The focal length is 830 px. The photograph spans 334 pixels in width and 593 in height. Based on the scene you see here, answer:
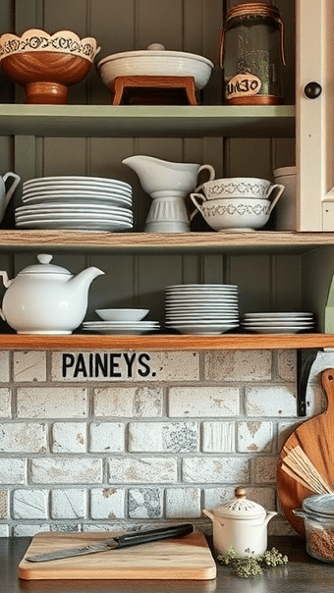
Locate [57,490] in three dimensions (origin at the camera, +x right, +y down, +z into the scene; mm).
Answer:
(-295, 523, 2216)

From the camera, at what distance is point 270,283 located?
7.47ft

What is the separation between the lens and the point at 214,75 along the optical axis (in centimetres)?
228

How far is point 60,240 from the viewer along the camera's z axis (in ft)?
6.45

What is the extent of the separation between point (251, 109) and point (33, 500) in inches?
45.6

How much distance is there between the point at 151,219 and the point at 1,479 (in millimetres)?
807

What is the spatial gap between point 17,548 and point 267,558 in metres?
0.64

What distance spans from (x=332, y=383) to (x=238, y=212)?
1.88 feet

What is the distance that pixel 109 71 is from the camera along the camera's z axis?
207cm

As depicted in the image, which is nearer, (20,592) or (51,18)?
(20,592)

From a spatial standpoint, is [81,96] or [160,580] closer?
[160,580]

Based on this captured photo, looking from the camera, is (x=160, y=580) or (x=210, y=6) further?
(x=210, y=6)

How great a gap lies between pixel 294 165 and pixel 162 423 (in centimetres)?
77

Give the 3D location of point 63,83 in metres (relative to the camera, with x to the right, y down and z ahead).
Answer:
(-0.26, -0.53, 2.09)

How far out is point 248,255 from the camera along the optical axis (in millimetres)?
2279

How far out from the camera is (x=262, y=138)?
2283mm

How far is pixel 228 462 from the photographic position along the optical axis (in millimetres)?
2242

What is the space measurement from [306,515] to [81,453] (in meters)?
0.63

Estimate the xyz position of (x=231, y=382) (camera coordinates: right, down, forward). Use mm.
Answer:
(175, 234, 2254)

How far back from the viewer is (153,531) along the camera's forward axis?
2023 mm

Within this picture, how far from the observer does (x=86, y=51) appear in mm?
2043
